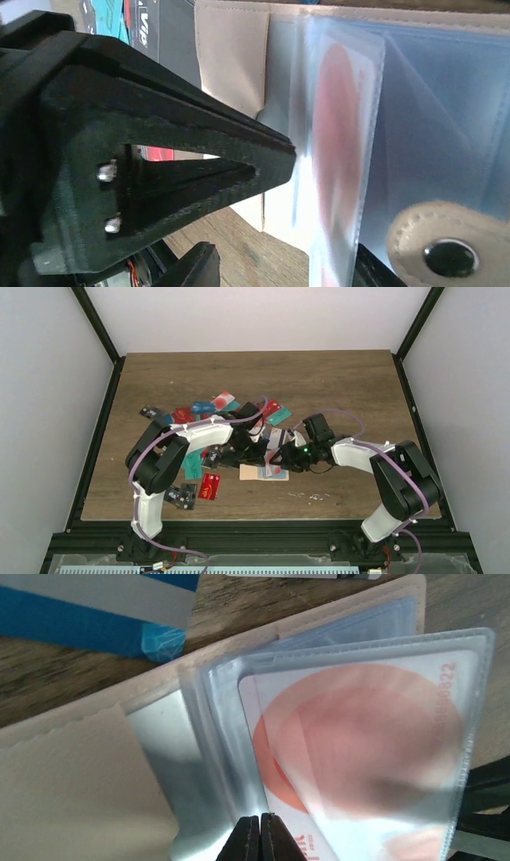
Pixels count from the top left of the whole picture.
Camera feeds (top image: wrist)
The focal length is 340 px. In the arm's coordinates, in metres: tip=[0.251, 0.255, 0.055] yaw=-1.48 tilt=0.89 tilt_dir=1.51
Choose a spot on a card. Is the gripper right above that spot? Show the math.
Card: at (345, 131)
Spot straight below the gripper: (323, 237)
Offset right in the image ≈ 0.003 m
Offset up in the image ≈ 0.035 m
Image right, in the arm's axes = (cos(yaw), sin(yaw)) = (cos(-1.48), sin(-1.48)) = (0.091, -0.996)
Image up, in the arm's axes = (-sin(yaw), cos(yaw)) = (0.996, 0.091)
Move = offset right * image right + offset up * image up = 0.003 * (0.091, -0.996) + 0.035 * (0.996, 0.091) = (0.035, 0.000) m
New position = tip + move = (0.251, 0.255) + (0.035, 0.000) = (0.286, 0.255) m
Distance to move = sqrt(0.035^2 + 0.000^2) = 0.035 m
Lined up (within 0.02 m)? 0.035 >= 0.02, so no
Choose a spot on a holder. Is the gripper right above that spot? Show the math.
Holder: at (229, 54)
Spot straight below the gripper: (323, 237)
Offset right in the image ≈ -0.073 m
Offset up in the image ≈ 0.052 m
Image right, in the arm's axes = (cos(yaw), sin(yaw)) = (cos(-1.48), sin(-1.48)) = (0.091, -0.996)
Image up, in the arm's axes = (-sin(yaw), cos(yaw)) = (0.996, 0.091)
Move = offset right * image right + offset up * image up = -0.073 * (0.091, -0.996) + 0.052 * (0.996, 0.091) = (0.045, 0.077) m
New position = tip + move = (0.251, 0.255) + (0.045, 0.077) = (0.296, 0.332) m
Distance to move = sqrt(0.045^2 + 0.077^2) = 0.089 m
Lined up (within 0.02 m)? 0.089 >= 0.02, so no
